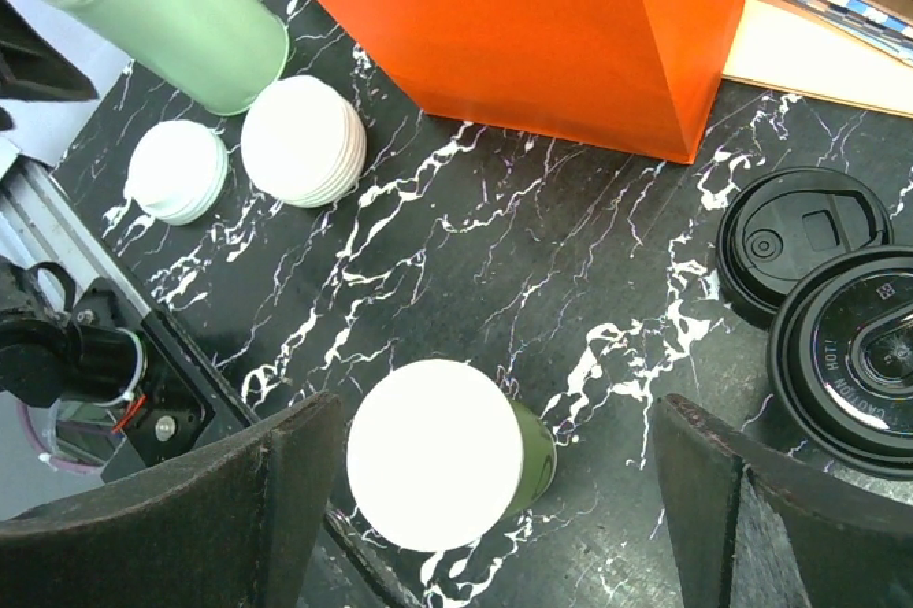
Q1. which way does the orange bag @ [593, 71] move in the image to get to the black lid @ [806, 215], up or down?
A1. down

Q2. Looking at the picture, would you say the orange bag @ [593, 71] is left or right of the black lid?
A2. left

